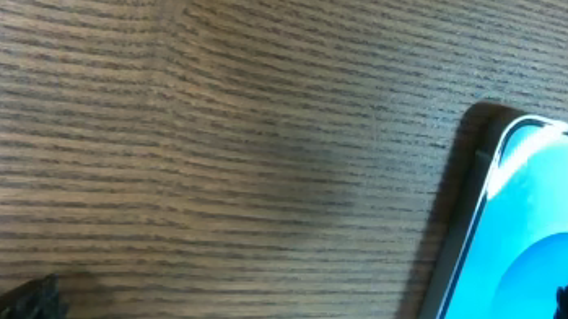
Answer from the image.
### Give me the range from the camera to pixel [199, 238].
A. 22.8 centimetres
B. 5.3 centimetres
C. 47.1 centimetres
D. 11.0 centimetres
D. 11.0 centimetres

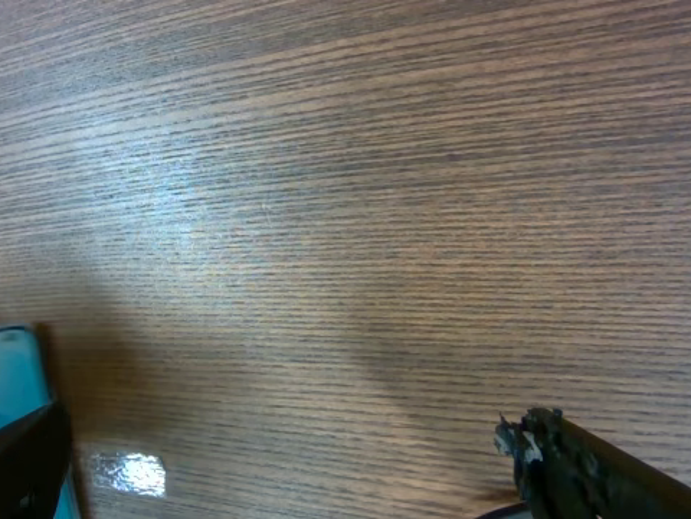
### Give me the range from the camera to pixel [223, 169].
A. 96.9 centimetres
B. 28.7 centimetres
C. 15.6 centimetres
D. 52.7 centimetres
C. 15.6 centimetres

